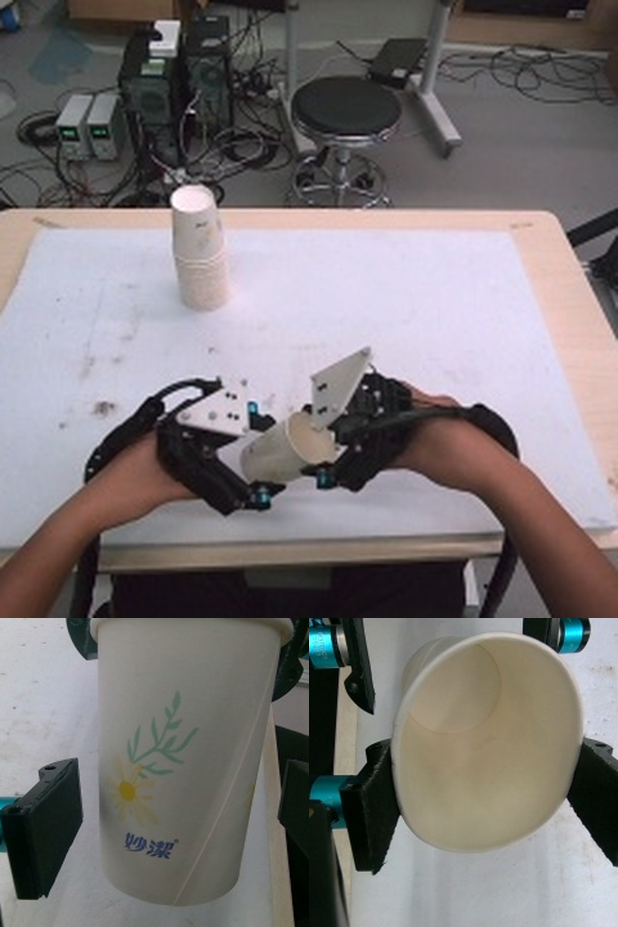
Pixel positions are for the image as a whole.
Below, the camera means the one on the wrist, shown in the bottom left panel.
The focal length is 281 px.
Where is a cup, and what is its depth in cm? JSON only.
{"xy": [185, 759], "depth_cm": 7.3}
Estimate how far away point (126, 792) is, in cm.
8.0
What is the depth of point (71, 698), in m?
0.232
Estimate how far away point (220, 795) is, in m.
0.078
